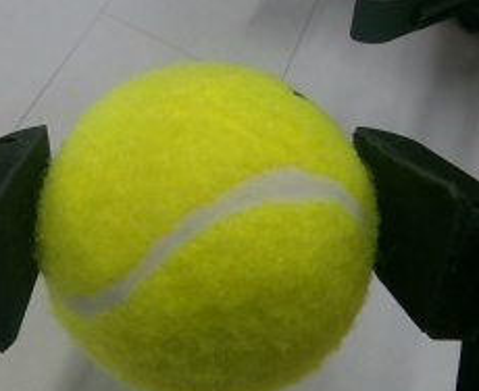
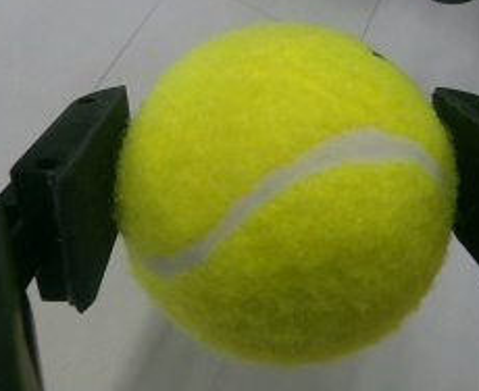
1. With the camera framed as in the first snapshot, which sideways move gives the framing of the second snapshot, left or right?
left
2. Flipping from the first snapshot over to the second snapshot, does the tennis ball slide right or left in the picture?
right
